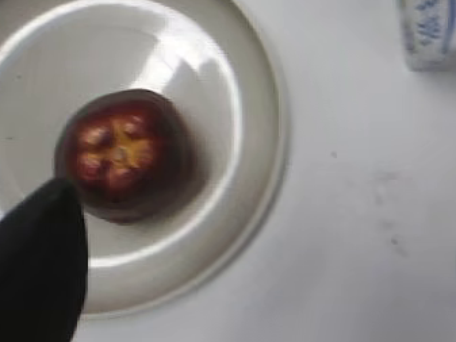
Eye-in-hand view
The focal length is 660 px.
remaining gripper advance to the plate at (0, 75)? 248 millimeters or so.
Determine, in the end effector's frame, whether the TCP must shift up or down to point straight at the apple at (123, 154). To aim directly at the apple at (123, 154), the end effector must shift, in its own frame, down.
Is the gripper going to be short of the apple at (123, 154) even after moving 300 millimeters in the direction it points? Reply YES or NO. NO
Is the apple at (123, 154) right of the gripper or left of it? Left for the apple at (123, 154).
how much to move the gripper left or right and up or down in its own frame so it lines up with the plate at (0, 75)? It's 152 millimeters to the left and 74 millimeters down.
